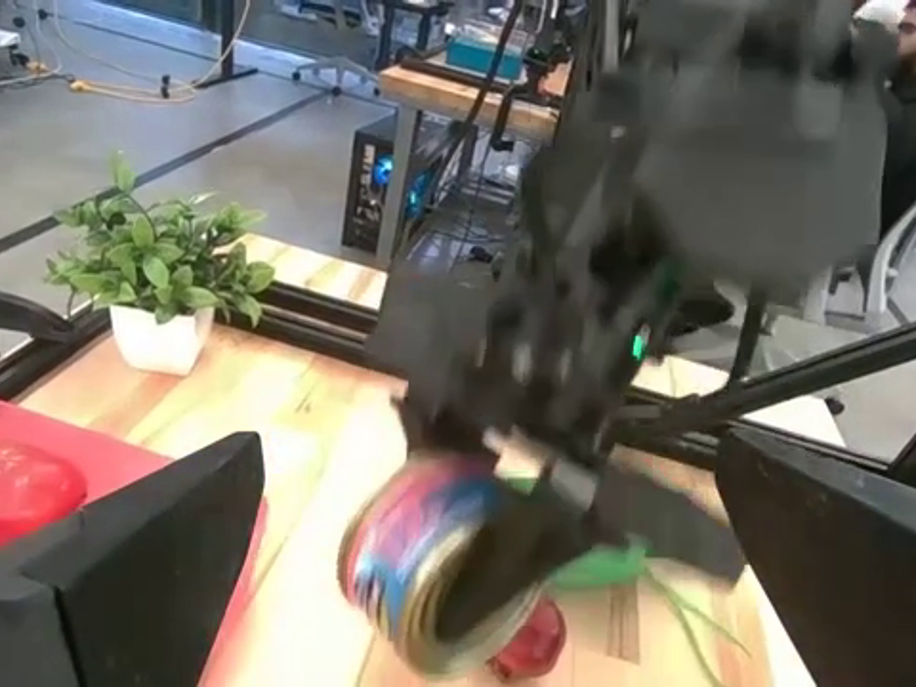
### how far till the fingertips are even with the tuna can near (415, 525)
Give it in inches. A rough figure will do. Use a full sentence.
Looking down the gripper's axis, the fingertips are behind the tuna can near (415, 525) by 4 in.

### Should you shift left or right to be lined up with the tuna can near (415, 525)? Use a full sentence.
With respect to the fingers, the tuna can near (415, 525) is located on the left.

